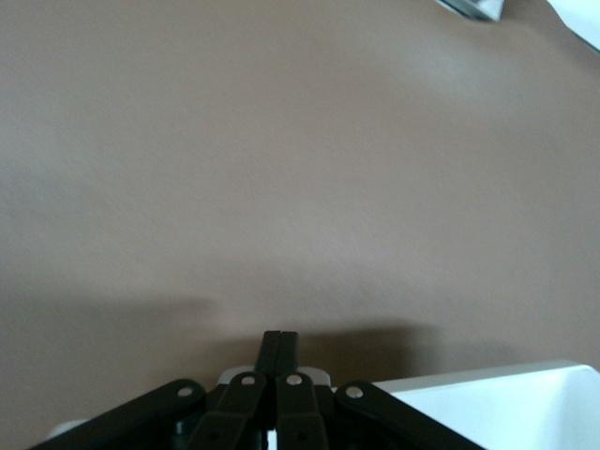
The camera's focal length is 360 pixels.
**Question:** Quick one: depth of the point at x=277, y=192? No need to be exact. Answer in a sentence.
**Answer:** That's 23 centimetres.

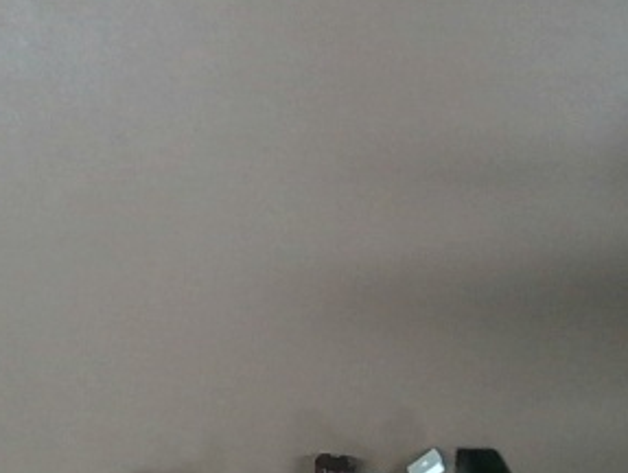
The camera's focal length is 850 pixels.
**Question:** Quick one: depth of the point at x=303, y=128? No need to be exact. Answer in a sentence.
**Answer:** That's 59 centimetres.

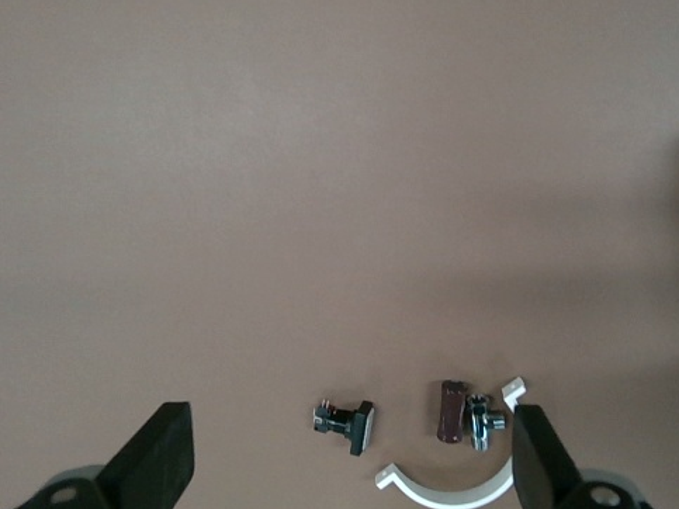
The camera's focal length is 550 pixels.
**Question:** Quick one: depth of the point at x=70, y=463? No need to be exact. Answer in a sentence.
**Answer:** That's 68 centimetres.

